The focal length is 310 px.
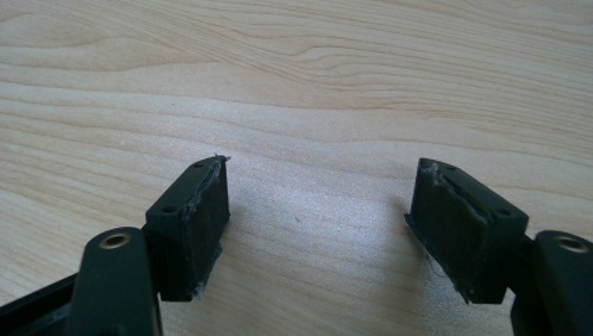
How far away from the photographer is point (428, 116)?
126 millimetres

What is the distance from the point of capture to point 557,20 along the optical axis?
0.156 meters

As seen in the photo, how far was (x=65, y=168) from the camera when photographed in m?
0.114

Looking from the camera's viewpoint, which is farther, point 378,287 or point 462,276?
point 378,287

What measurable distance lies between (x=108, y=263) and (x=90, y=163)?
78mm

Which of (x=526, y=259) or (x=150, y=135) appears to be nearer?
(x=526, y=259)

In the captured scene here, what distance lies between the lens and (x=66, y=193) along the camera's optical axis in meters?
0.109

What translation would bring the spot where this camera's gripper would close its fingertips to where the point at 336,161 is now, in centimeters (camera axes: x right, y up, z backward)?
(0.6, 0.9, -0.3)

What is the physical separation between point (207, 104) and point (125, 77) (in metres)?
0.042

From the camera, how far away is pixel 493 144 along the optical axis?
0.392 feet

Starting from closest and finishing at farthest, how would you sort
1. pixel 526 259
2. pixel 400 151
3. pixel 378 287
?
pixel 526 259
pixel 378 287
pixel 400 151

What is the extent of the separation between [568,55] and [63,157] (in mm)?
226

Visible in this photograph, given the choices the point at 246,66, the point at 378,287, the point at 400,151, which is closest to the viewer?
the point at 378,287

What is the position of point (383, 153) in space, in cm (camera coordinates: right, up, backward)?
(3.4, 0.6, -11.7)

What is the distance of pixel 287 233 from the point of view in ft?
0.336

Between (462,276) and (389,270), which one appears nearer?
(462,276)

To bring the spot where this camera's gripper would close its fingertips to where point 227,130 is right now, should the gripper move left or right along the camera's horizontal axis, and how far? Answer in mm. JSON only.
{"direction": "left", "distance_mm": 36}

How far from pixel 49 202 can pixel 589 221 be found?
0.189 meters

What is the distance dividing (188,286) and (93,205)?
0.064m

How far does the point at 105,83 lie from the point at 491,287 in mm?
157

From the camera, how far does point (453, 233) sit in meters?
0.072

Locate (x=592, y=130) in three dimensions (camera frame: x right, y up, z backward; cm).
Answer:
(12.0, 1.5, -12.3)

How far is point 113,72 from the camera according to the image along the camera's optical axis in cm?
13.7

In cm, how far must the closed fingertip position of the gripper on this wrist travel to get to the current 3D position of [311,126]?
2.6

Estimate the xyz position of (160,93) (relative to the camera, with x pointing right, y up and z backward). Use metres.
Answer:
(-0.059, 0.032, -0.131)

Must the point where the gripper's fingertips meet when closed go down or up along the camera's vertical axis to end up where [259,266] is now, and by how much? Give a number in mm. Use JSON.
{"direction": "down", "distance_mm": 25}

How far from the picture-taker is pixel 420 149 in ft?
0.388
